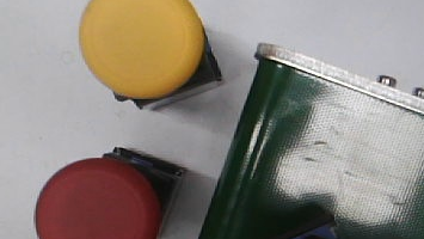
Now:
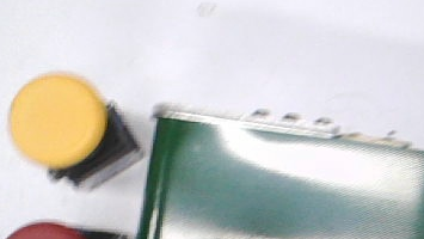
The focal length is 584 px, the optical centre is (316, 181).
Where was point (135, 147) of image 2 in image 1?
[219, 76]
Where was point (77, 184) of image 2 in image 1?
[140, 105]
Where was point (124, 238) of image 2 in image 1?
[182, 179]
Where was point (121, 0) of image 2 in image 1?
out of view
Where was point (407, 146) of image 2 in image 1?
out of view
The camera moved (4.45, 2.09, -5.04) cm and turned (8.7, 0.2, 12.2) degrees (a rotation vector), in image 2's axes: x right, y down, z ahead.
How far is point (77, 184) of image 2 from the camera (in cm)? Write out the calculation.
Match in image 1: (140, 105)
Lens distortion: small
Without the rotation = (140, 105) rotated by (-8.7, -0.2, -12.2) degrees = (136, 232)
Parallax in x = 136 - 77 = 59 px
Pixels from centre = 136 - 316 = -180 px
Depth = (focal length * move right - pixels from centre * move ahead) / parallax = (584 * 4.45 - (-180) * (-5.04)) / 59 = (2598.8 - 907.2) / 59 = 1691.6 / 59 = 28.7 cm
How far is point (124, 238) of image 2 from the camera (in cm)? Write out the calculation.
Match in image 1: (182, 179)
Lens distortion: small
Without the rotation = (182, 179) rotated by (-8.7, -0.2, -12.2) degrees = (190, 297)
Parallax in x = 190 - 124 = 66 px
Pixels from centre = 190 - 316 = -126 px
Depth = (focal length * move right - pixels from centre * move ahead) / parallax = (584 * 4.45 - (-126) * (-5.04)) / 66 = (2598.8 - 635.04) / 66 = 1963.76 / 66 = 29.8 cm
